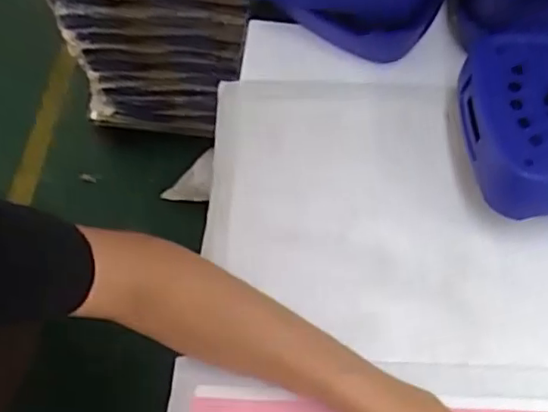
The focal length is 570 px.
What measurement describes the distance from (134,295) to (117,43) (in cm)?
96.8

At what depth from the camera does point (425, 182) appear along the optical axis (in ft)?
1.573

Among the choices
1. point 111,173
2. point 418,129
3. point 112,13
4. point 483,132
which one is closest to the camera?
point 483,132

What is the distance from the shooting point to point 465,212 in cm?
44.6

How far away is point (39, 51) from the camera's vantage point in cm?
137.4

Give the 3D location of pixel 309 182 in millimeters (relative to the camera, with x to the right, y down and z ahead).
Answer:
(34, -19, 506)

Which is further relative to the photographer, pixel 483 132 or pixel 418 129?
pixel 418 129

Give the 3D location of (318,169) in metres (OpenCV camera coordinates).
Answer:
(0.042, -0.030, 0.511)

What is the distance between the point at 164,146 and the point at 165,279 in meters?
1.154

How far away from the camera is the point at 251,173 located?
520 millimetres

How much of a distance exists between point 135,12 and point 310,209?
82.8 centimetres

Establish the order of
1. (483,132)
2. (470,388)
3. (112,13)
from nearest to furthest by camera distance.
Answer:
(470,388) → (483,132) → (112,13)

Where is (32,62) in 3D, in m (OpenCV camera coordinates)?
(-0.489, -0.286, 1.405)

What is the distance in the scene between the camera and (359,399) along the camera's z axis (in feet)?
1.142

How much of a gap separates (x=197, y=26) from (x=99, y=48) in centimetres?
20.1

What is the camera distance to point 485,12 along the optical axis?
0.525 m

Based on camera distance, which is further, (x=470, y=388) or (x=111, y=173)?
(x=111, y=173)

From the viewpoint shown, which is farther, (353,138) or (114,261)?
(353,138)

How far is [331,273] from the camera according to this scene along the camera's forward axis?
0.455 metres

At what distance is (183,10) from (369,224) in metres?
0.825

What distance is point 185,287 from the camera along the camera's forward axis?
394 millimetres

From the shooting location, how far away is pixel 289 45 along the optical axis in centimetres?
59.3

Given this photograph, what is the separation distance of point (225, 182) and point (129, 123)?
1.012m
